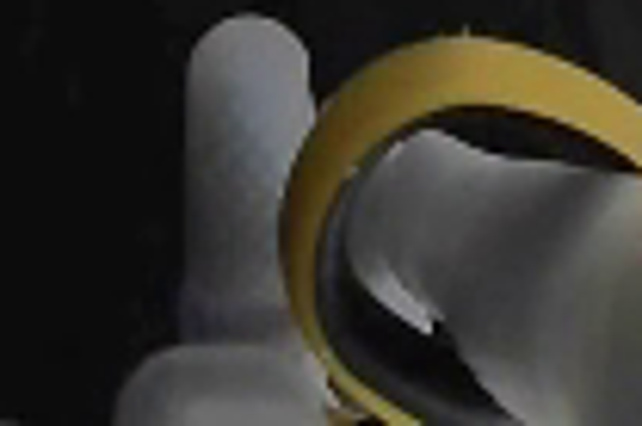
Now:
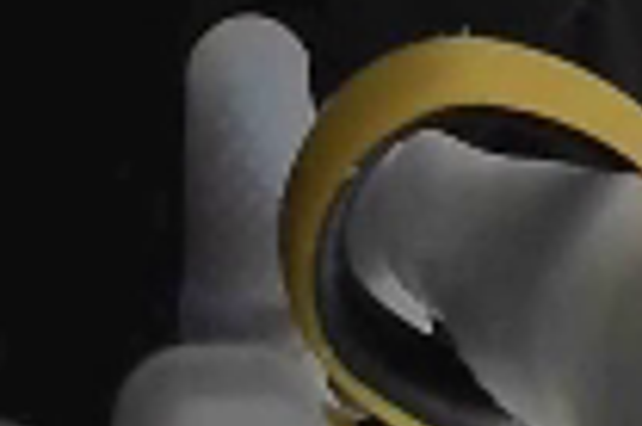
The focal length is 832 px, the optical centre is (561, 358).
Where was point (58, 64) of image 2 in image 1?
[16, 11]
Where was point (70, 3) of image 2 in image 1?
out of view
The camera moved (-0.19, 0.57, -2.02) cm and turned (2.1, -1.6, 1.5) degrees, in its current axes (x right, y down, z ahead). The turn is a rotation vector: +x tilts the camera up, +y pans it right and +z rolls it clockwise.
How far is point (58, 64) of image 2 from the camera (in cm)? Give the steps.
Match in image 1: (16, 11)
Lens distortion: too large to triangulate
Depth by eye ≈ 42.9 cm
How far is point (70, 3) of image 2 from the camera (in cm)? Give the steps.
Match in image 1: out of view, so can't triangulate
Depth by eye ≈ 43.7 cm
